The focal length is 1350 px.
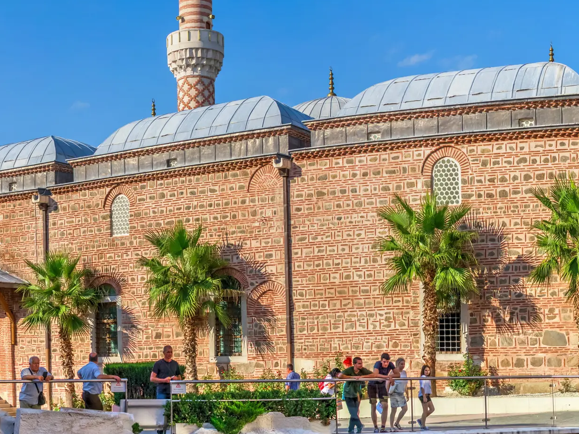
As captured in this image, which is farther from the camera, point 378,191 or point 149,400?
point 378,191

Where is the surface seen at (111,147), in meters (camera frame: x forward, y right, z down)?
(35.21, -4.63, -1.81)

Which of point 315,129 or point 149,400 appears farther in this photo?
point 315,129

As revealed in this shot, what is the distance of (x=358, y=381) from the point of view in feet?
56.8

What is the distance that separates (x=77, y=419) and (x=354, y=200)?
13877mm

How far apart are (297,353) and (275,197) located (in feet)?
11.3

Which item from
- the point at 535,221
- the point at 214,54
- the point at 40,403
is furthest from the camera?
the point at 214,54

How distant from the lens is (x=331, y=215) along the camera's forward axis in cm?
2872

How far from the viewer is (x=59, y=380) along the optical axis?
16.3 metres

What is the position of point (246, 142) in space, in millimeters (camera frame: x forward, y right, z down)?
(31049, -986, -1729)

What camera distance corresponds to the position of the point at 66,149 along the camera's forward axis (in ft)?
124

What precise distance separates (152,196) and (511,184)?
9521mm

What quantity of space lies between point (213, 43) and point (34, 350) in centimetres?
1100

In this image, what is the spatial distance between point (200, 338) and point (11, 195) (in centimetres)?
801

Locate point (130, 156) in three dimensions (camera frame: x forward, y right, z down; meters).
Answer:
(33.45, -3.93, -1.51)

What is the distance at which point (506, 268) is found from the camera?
1043 inches

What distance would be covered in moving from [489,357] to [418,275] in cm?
217

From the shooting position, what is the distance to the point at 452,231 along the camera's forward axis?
26.1 metres

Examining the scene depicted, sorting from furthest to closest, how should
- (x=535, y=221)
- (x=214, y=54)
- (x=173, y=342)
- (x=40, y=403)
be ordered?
(x=214, y=54) > (x=173, y=342) > (x=535, y=221) > (x=40, y=403)

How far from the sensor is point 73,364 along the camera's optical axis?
111ft

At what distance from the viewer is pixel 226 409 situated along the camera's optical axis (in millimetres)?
17136

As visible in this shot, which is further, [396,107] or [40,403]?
[396,107]

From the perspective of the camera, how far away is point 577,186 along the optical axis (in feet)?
84.1
